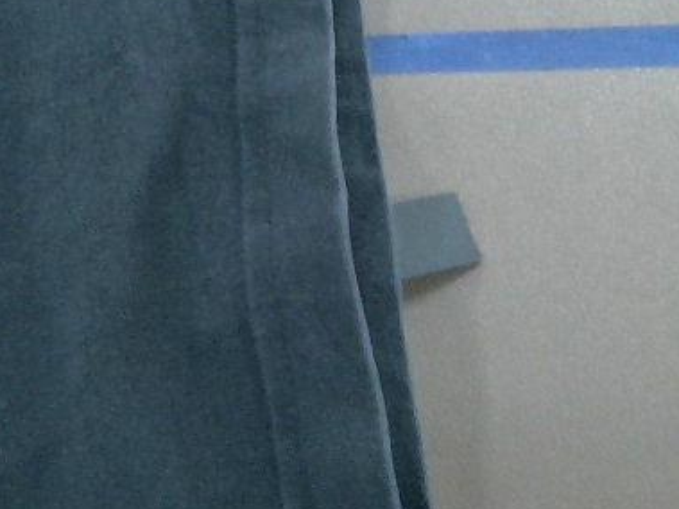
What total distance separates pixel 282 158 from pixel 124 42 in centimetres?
4.6

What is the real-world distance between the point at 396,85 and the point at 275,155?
0.118 feet

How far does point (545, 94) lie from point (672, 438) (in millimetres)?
77

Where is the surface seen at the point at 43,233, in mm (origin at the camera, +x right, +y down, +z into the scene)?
(-62, -4, 172)

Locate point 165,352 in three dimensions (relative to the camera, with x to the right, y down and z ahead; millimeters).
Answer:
(-35, 19, 164)

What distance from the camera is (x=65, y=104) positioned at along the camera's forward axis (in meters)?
0.179

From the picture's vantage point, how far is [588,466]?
164 mm

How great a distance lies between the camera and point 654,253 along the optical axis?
17.4cm

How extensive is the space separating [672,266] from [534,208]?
0.030m

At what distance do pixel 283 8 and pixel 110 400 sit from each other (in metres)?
0.092

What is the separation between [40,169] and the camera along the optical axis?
17.6cm

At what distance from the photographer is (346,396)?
154 millimetres

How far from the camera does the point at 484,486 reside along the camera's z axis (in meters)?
0.165

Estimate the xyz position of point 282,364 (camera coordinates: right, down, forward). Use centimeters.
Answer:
(-1.1, 2.1, 15.9)

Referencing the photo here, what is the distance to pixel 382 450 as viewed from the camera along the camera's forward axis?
0.492ft

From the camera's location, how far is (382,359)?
0.161 metres

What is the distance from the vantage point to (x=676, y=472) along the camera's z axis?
0.163m
